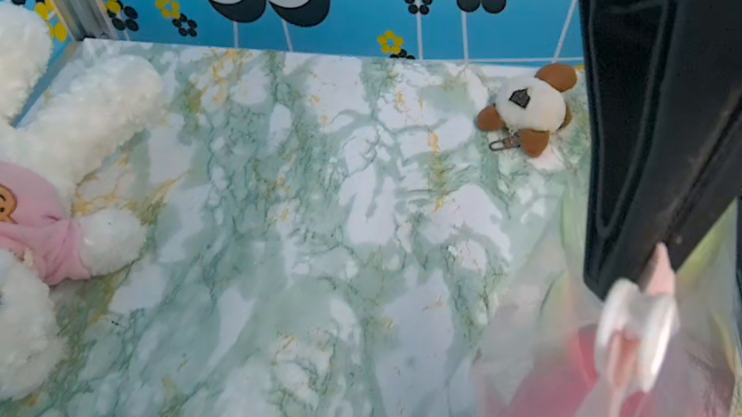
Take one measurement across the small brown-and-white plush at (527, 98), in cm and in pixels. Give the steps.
True size ≈ 7.1 cm
Endpoints: (505, 81), (563, 126)
Size in pixels = √((563 − 505)² + (126 − 81)²) = 73 px
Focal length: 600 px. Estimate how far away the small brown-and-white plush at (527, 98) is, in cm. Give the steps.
Depth = focal length × true size ÷ size in pixels = 600 × 7.1 ÷ 73 = 58.4 cm
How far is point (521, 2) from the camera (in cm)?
68.9
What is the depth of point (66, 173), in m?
0.523
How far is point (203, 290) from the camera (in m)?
0.501
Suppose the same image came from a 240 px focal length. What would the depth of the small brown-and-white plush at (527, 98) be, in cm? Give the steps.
Depth = focal length × true size ÷ size in pixels = 240 × 7.1 ÷ 73 = 23.3 cm
